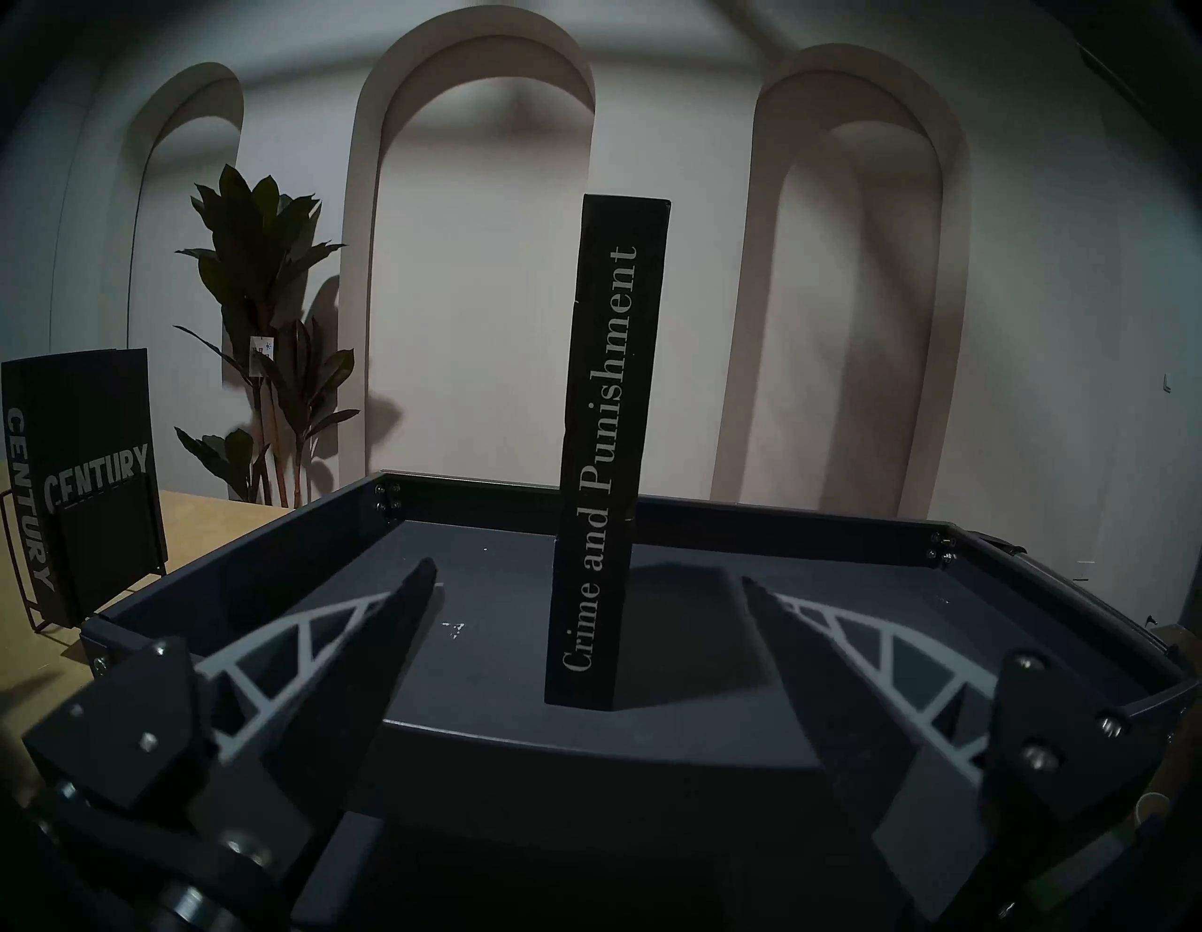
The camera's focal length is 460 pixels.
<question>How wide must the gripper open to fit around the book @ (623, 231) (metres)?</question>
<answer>0.039</answer>
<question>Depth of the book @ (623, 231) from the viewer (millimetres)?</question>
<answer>200</answer>
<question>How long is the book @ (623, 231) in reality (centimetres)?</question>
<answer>26.6</answer>
